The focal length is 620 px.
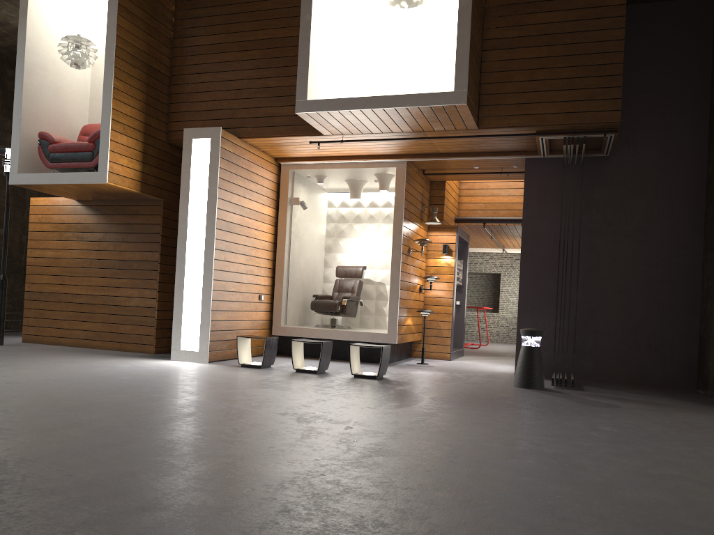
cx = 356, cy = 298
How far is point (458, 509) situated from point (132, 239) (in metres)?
7.58

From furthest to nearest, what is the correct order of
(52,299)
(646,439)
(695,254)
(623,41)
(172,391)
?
(52,299) → (695,254) → (623,41) → (172,391) → (646,439)

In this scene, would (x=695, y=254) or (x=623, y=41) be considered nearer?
(x=623, y=41)

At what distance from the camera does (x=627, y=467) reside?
140 inches

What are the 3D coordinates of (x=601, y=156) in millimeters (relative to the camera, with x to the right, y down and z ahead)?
(3297, -1917, 8332)

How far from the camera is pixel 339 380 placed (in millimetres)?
6913

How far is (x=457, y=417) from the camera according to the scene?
4916mm

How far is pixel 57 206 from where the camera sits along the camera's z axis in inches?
373

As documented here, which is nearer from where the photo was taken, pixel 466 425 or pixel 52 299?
pixel 466 425

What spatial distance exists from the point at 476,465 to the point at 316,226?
7828 mm

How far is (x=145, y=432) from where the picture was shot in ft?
12.4

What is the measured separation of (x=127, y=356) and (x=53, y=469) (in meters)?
5.70

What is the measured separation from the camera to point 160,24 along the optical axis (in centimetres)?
862

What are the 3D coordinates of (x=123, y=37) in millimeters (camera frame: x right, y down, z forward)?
(-2998, -3359, 7937)

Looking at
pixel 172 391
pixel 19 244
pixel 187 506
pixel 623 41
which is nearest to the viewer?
pixel 187 506

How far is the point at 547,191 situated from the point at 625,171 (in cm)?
101

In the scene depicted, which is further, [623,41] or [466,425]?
[623,41]

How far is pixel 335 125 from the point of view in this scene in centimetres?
765

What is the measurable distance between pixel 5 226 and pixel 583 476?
8708 millimetres

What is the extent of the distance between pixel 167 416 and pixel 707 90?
7716 mm

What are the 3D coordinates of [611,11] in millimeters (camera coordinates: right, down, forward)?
(2899, -3267, 7026)

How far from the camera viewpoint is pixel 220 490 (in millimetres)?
2720

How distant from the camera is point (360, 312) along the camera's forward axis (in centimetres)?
1097
